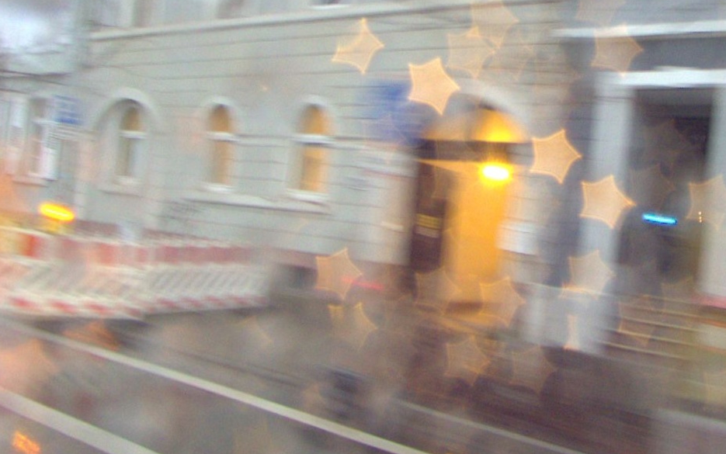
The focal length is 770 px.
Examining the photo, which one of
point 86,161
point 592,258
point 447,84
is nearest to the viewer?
point 592,258

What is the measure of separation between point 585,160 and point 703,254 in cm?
232

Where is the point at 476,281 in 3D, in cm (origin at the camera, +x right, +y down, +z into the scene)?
(244, 111, 1619)

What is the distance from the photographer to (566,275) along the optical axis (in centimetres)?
1104

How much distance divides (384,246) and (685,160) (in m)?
5.23

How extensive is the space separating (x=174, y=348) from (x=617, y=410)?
512cm

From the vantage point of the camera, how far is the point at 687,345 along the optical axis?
1001 cm

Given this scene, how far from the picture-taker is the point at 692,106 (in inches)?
442

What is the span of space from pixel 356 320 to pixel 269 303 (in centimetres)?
202

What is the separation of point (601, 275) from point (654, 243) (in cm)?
152

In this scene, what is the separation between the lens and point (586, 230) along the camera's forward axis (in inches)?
430

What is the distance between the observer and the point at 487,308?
1555 cm

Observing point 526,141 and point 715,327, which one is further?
point 526,141

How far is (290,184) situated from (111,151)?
608 centimetres

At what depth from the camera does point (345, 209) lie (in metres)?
14.1

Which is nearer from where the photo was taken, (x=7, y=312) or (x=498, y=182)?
(x=7, y=312)

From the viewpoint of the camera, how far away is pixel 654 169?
1150cm

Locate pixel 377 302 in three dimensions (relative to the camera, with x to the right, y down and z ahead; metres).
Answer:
(0.28, 1.27, 13.41)

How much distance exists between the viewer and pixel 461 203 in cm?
1561

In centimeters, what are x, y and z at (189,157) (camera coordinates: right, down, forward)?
(-364, -143, 1706)

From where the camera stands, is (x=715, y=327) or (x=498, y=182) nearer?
(x=715, y=327)

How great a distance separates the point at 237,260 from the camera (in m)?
11.8

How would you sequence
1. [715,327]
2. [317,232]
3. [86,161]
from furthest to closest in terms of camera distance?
[86,161]
[317,232]
[715,327]
